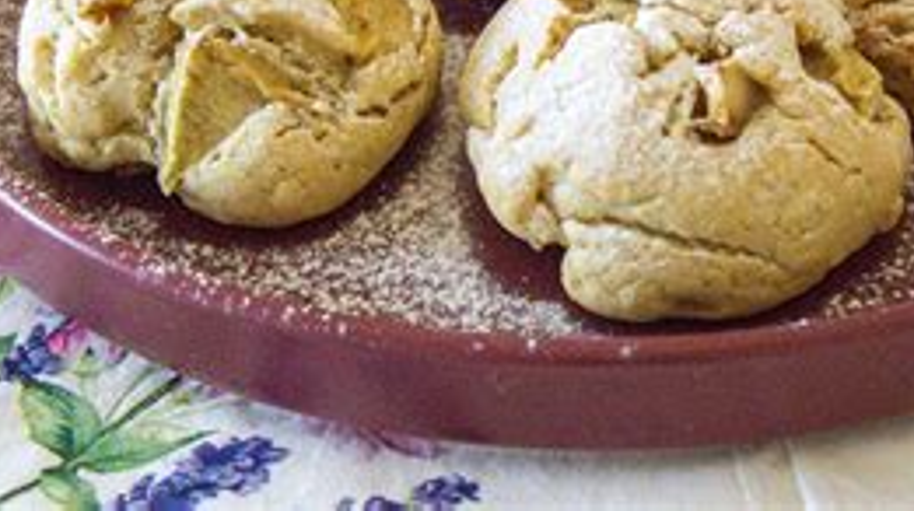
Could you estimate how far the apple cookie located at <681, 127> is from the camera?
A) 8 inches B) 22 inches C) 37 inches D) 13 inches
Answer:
B
